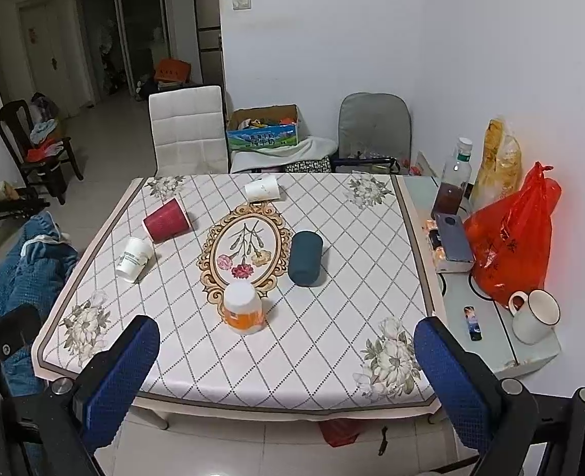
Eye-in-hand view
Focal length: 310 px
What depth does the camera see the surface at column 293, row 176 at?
Approximately 950 mm.

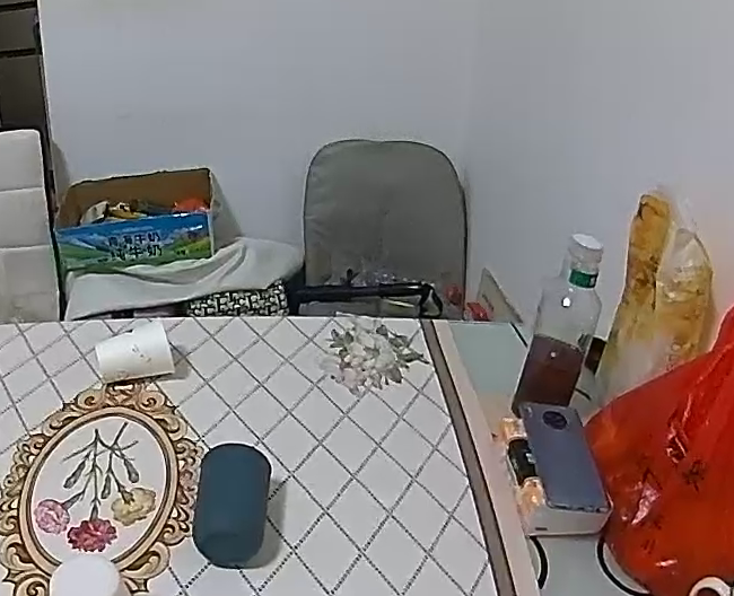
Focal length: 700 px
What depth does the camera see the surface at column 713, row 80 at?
Approximately 737 mm.

